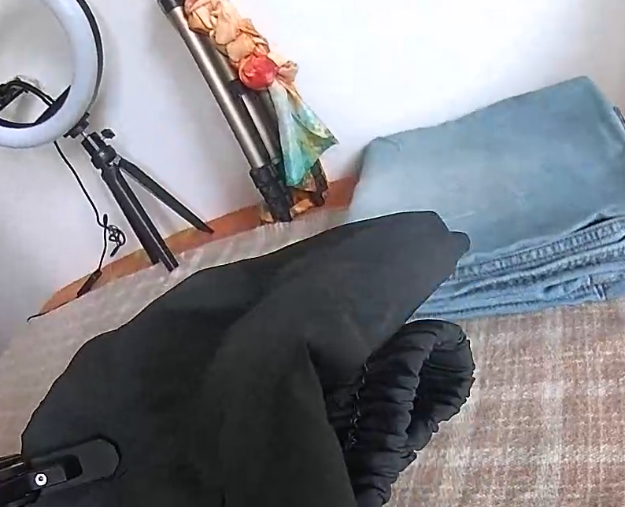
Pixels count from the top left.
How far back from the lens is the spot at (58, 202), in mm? Close to 758 mm.
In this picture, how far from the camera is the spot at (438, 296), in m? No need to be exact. About 0.29 m from the camera.
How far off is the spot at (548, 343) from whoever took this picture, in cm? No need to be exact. It's about 25 cm away.
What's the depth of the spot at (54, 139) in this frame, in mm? 535 mm.
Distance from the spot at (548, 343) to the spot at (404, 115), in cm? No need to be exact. Roughly 33 cm in a straight line.
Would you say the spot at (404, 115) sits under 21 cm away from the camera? No
